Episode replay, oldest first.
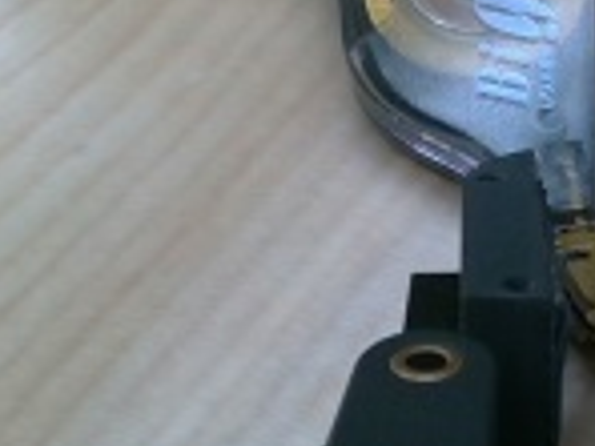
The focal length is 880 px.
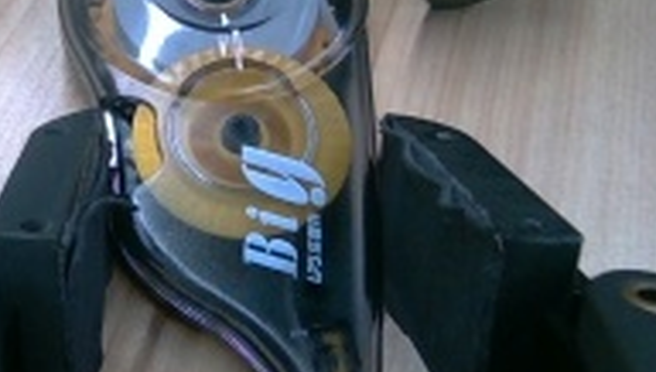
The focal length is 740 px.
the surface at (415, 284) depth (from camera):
8.8cm.
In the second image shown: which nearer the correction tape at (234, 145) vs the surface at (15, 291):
The surface at (15, 291).
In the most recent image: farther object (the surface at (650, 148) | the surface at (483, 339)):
The surface at (650, 148).
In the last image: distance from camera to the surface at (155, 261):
8.7cm.
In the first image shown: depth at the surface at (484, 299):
7.2cm.
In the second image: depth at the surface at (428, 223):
8.3cm.
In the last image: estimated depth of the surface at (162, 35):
9.9cm.
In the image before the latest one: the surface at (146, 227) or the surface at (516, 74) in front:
The surface at (516, 74).
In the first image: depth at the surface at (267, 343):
11.4cm.
